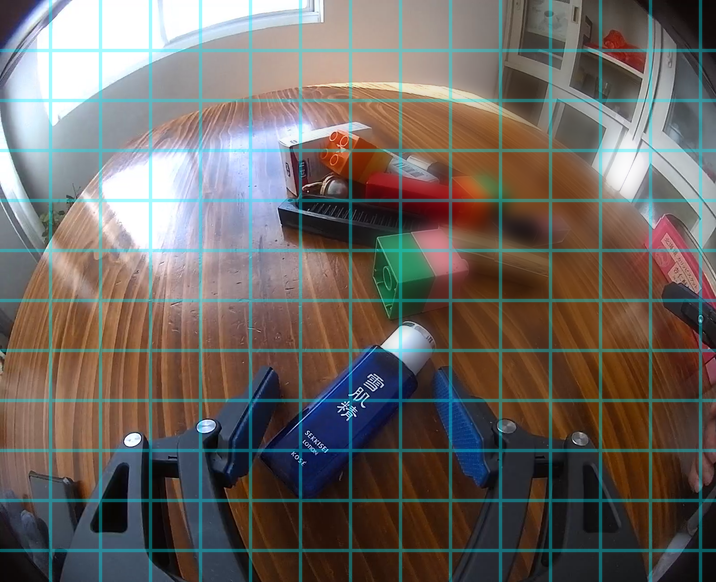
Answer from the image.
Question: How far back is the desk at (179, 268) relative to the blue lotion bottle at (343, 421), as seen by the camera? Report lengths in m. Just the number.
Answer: 0.07

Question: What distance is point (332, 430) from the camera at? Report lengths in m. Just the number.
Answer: 0.09

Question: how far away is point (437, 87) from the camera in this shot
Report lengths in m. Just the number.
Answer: 0.58

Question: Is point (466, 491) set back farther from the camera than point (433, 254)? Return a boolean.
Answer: false

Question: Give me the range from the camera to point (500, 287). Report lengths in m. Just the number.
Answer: 0.16

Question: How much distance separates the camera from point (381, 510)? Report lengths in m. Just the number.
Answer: 0.09

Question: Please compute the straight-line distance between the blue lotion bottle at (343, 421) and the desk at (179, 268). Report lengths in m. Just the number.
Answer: 0.16

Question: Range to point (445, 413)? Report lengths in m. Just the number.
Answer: 0.10

